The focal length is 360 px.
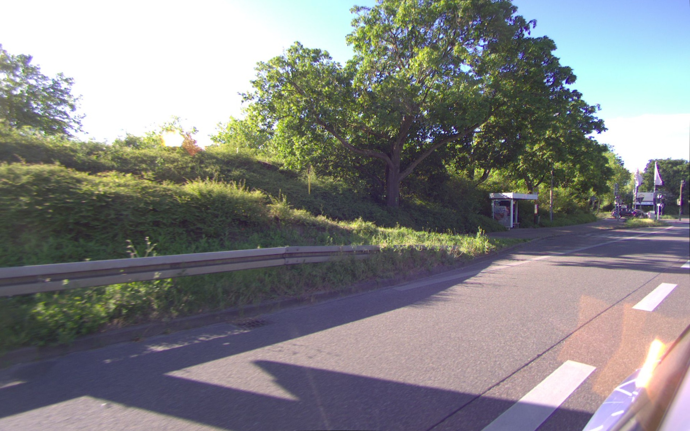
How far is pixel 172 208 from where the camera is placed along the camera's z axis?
6983 millimetres

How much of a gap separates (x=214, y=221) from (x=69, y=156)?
22.9 feet

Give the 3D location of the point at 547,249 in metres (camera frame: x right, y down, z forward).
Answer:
(7.87, 1.41, 13.58)

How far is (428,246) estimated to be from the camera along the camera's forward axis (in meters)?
9.45

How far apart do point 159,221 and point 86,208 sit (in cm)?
117

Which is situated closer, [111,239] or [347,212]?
[111,239]

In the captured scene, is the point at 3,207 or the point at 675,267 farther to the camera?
the point at 675,267

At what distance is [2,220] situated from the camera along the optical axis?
583cm

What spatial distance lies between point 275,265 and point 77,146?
9.71 meters

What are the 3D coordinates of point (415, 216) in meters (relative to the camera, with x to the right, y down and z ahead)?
(3.63, 0.23, 17.25)

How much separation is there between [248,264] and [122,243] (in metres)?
2.49

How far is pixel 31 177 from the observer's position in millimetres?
6275

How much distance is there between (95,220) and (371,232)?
21.2ft

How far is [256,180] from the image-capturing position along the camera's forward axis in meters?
13.1

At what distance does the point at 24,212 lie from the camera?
5931mm

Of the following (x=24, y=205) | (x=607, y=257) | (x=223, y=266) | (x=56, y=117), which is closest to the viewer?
(x=223, y=266)

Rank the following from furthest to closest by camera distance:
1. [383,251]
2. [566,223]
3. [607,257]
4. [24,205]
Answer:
[566,223]
[607,257]
[383,251]
[24,205]

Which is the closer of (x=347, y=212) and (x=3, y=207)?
(x=3, y=207)

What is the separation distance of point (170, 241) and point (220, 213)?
42.8 inches

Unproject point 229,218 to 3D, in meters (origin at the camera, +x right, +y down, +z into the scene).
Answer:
(-2.35, 0.14, 7.56)

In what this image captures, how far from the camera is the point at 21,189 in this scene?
20.1 feet

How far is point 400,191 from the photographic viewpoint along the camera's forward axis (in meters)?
19.7

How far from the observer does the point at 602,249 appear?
1351cm
